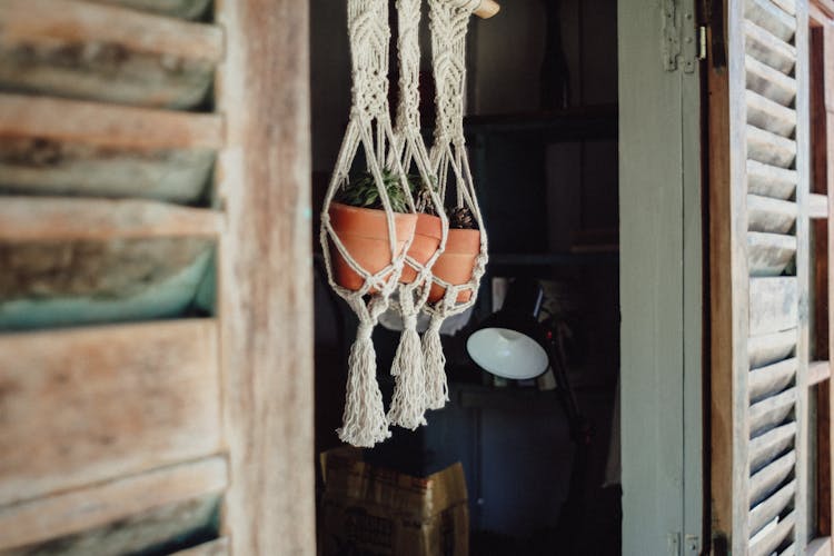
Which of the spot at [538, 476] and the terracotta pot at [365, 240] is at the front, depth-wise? The terracotta pot at [365, 240] is nearer the lens.
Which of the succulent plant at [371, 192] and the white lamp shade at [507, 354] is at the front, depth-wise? The succulent plant is nearer the lens.
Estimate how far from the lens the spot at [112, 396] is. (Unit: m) Close to 1.21 meters.
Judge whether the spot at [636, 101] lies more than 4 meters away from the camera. no
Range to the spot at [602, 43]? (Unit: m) About 3.03 meters.
